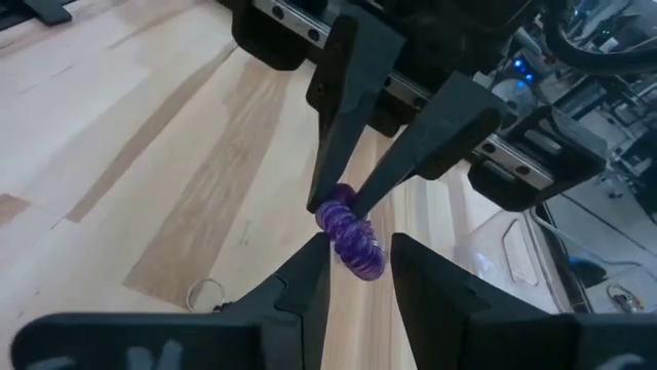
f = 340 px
**Tell me how far the end effector's fingertips are from the purple coil. Answer in centimetres.**
Around 1.1 cm, I'd say.

